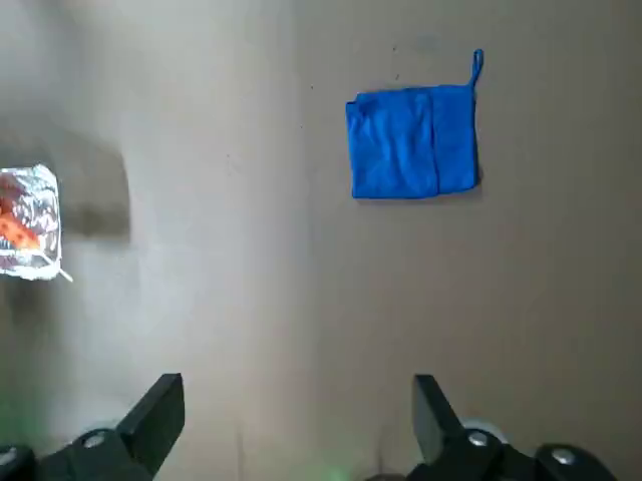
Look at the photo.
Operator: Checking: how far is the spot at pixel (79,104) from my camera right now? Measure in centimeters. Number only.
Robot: 58.0
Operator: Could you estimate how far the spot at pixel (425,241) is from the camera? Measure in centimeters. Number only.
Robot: 56.3
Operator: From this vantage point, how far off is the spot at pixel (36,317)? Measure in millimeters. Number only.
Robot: 655
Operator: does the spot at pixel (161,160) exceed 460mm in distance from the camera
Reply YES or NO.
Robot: YES
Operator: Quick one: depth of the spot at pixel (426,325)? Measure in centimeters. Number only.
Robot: 58.6
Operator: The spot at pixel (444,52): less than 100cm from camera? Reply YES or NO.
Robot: YES
